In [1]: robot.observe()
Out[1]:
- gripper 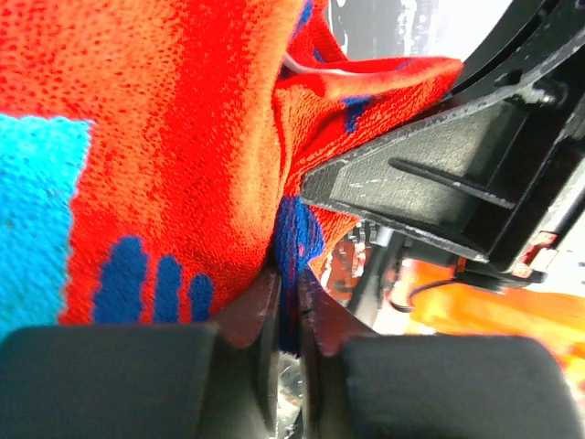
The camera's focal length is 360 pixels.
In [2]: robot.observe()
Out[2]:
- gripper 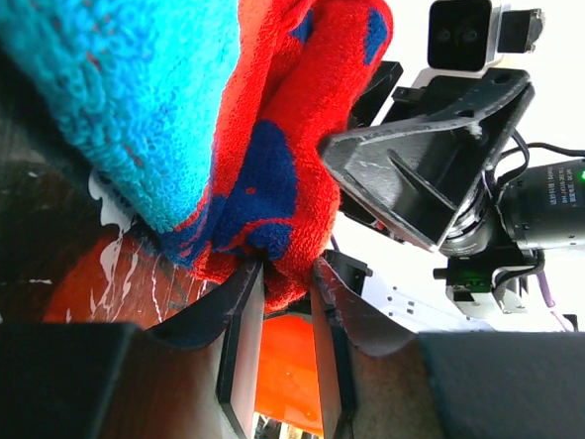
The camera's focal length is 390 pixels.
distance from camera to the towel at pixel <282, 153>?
0.149 m
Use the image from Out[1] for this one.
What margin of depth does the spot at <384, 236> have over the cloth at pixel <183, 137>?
0.301 m
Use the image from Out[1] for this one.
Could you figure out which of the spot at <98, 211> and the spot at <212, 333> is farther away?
The spot at <98, 211>
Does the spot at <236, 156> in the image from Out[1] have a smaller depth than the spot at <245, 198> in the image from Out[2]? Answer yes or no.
Yes
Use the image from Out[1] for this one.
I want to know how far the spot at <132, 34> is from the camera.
0.066 m
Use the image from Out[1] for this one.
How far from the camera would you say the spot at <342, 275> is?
0.272 m
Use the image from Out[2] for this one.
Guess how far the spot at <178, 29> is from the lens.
0.073 m
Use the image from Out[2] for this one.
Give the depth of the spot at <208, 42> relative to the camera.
0.084 m
